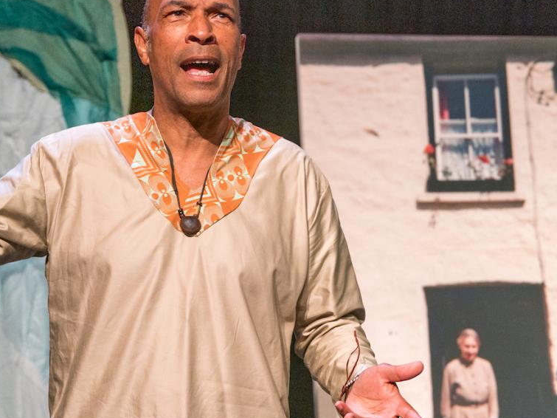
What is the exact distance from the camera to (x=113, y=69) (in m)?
3.09

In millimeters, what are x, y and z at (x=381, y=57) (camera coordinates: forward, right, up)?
(3215, 339, 500)

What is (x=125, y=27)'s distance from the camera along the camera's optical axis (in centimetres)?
310

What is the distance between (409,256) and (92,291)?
172cm

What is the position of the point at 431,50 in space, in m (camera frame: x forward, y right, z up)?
(3.27, 0.51, 0.53)

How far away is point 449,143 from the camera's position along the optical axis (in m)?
3.21

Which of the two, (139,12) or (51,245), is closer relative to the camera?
(51,245)

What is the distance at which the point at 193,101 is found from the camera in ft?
5.62

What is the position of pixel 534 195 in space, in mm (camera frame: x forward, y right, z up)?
(3218, 844, 44)

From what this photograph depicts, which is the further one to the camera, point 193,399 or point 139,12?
point 139,12

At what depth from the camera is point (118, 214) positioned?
5.28 feet

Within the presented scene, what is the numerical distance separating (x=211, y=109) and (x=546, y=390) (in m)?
1.86

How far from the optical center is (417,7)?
3.32 m

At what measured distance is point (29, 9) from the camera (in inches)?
120

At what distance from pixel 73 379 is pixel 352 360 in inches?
17.9

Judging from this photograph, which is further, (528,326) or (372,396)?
(528,326)

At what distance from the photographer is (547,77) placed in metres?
3.29

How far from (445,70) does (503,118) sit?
0.25m

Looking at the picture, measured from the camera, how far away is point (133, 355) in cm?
151

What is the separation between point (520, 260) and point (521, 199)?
20 cm

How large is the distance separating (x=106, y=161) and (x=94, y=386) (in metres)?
0.40
